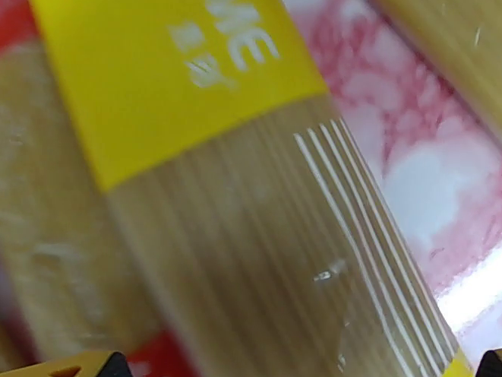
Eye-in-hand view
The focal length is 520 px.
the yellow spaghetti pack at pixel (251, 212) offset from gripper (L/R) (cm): left by 0.7
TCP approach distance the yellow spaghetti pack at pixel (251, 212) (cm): 6.3
